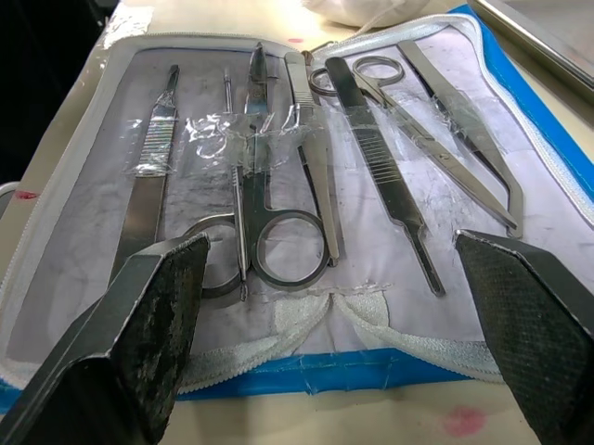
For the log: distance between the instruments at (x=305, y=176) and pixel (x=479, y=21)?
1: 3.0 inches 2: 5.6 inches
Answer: 2
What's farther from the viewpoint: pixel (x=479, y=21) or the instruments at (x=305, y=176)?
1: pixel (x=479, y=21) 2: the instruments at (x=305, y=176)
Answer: 1
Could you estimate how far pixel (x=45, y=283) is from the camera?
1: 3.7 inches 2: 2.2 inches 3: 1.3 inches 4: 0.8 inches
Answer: 1
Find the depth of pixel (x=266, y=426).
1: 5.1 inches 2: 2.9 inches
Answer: 2
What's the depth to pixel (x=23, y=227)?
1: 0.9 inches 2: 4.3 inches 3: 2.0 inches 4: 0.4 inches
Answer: 2
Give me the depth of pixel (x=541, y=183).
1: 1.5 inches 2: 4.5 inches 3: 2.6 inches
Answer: 2
